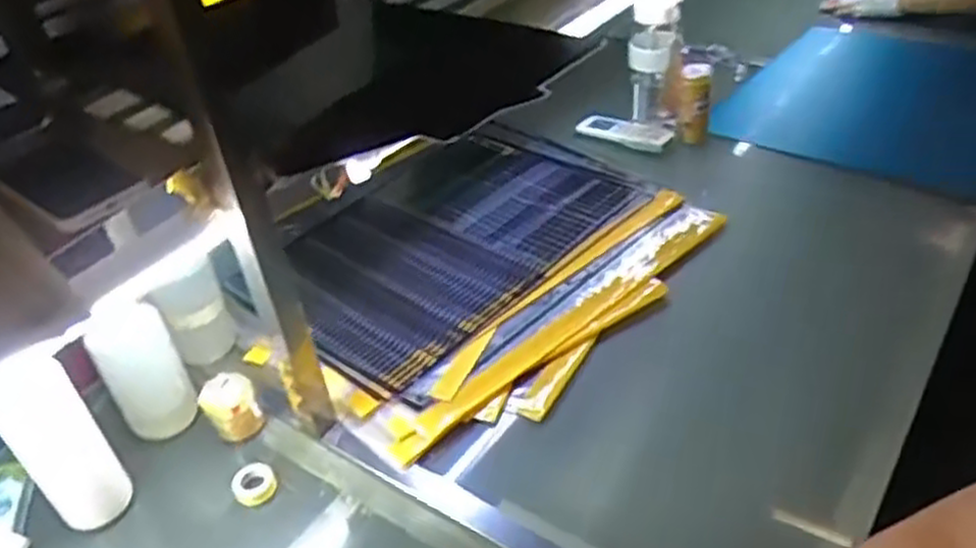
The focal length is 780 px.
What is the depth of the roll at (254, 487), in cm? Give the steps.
Edges: (230, 484), (278, 484)
Actual size ≈ 4.7 cm
Size in pixels = 278 − 230 = 48 px
Distance = focal length × actual size / size in pixels = 780 × 4.7 / 48 = 76.4 cm
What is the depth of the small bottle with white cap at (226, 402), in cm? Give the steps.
Edges: (213, 376), (253, 436)
Actual size ≈ 7.4 cm
Size in pixels = √((253 − 213)² + (436 − 376)²) = 72 px
Distance = focal length × actual size / size in pixels = 780 × 7.4 / 72 = 80.2 cm
